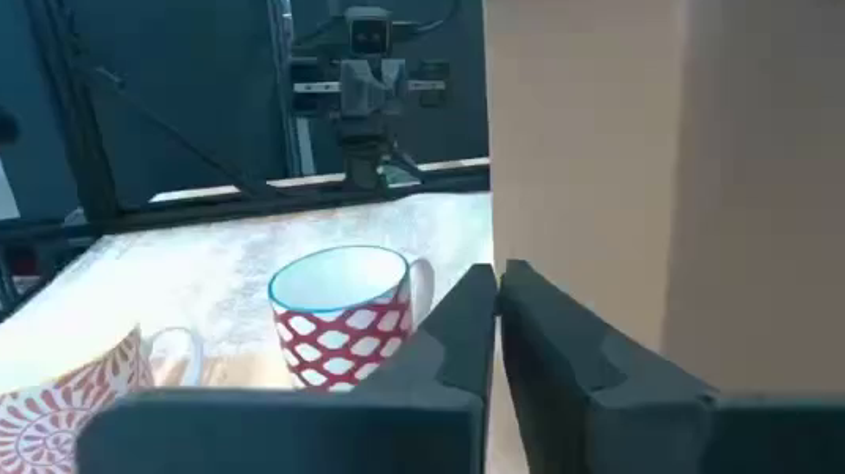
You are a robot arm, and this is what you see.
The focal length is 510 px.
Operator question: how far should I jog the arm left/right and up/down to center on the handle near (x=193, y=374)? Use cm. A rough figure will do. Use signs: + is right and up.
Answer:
[-21, -21]
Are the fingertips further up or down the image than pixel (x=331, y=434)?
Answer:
up
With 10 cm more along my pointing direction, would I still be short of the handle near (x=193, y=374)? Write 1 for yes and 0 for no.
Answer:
1
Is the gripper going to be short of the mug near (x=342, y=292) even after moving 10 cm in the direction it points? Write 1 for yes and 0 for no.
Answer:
1
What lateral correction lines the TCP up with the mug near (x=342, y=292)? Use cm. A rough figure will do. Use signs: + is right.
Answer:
-8
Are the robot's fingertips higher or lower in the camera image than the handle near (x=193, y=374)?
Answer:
higher
